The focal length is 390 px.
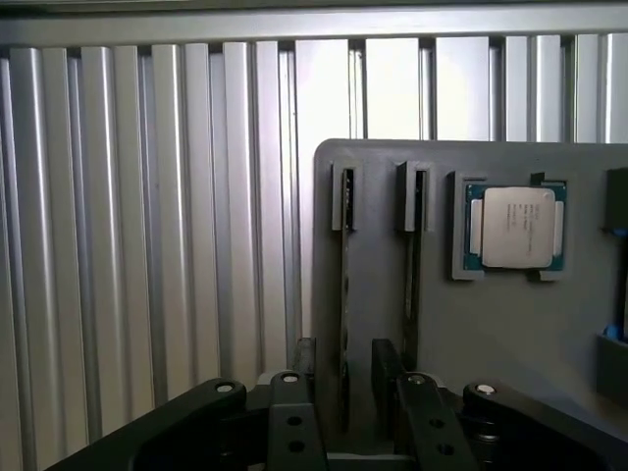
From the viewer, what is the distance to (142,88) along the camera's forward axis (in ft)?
0.719

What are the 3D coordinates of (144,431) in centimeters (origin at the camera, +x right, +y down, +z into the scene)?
(-3.6, 4.1, 8.1)

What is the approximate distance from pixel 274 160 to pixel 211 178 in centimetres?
3.7

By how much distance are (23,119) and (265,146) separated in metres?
0.140

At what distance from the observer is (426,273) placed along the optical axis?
8.45 inches

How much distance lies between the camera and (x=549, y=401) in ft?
0.711

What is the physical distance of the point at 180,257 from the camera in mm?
221

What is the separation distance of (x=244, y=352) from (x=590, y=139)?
23.3cm

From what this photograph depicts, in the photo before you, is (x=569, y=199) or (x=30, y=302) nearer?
(x=569, y=199)

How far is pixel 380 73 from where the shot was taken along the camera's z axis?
0.711 ft

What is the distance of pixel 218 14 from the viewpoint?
216 millimetres

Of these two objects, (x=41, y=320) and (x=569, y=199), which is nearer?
(x=569, y=199)

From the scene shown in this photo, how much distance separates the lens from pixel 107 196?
0.220 m

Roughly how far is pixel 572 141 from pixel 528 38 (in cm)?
6.4

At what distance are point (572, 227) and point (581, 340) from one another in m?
0.066

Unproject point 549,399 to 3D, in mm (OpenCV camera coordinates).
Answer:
(135, 91, 217)

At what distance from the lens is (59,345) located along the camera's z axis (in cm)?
22.3

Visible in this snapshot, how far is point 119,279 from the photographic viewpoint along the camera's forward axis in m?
0.222

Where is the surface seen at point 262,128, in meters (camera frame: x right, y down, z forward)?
(-0.029, -0.063, 0.218)
